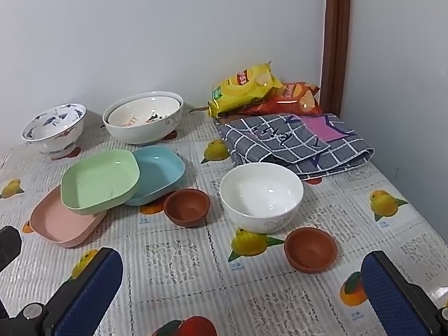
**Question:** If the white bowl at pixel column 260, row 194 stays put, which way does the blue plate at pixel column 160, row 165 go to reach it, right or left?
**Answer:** right

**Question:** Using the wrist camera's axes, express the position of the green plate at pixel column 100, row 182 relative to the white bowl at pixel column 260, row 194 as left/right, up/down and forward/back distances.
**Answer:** 11.0 inches left, 0.7 inches up, 0.1 inches forward

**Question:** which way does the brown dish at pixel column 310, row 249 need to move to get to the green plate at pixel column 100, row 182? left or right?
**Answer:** left

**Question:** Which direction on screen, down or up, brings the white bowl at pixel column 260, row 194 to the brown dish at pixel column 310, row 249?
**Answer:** down

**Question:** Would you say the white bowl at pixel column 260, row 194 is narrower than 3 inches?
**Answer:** no

